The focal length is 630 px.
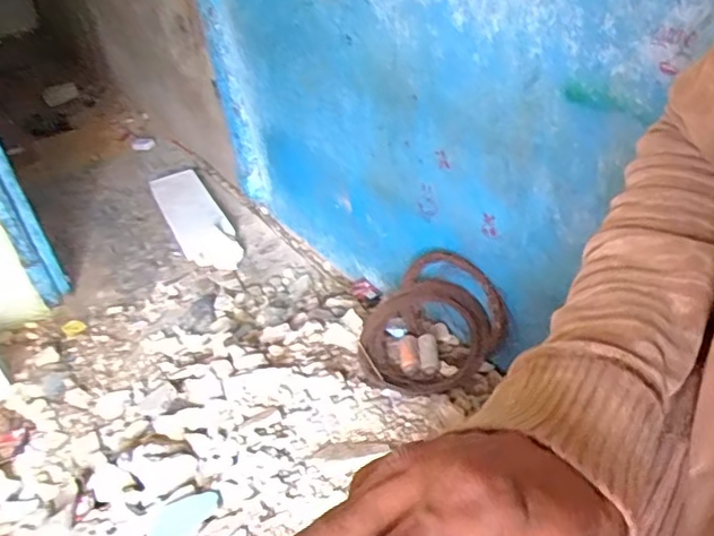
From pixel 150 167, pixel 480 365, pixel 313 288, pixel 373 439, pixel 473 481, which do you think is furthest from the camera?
pixel 150 167

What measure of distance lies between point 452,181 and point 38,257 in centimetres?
131.8

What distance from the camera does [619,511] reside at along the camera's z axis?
204 millimetres

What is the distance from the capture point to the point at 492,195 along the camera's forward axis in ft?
4.39

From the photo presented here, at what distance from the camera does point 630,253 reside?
30.7 centimetres

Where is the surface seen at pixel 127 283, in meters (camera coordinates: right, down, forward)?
(-0.776, 0.052, 2.169)

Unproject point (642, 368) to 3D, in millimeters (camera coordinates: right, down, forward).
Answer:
(114, 40, 249)

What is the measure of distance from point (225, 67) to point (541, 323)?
1.34 meters

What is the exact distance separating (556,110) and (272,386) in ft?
2.93

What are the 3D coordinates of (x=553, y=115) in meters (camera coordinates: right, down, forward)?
(0.348, -0.270, 1.115)

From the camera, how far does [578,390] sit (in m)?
0.24

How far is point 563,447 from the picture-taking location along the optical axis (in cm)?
21.2

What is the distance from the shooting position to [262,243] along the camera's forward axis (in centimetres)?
231.4

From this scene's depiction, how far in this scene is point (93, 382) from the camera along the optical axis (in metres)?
1.81

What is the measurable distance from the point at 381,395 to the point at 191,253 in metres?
1.08

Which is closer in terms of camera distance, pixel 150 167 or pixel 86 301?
pixel 86 301

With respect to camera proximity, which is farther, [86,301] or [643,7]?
[86,301]

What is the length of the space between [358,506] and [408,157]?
139.3cm

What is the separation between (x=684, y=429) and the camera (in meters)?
0.25

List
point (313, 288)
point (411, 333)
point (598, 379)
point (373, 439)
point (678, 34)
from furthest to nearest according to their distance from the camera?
1. point (313, 288)
2. point (411, 333)
3. point (373, 439)
4. point (678, 34)
5. point (598, 379)

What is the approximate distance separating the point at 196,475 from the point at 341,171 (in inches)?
35.31

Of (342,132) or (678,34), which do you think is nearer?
(678,34)

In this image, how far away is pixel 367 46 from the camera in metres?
1.54
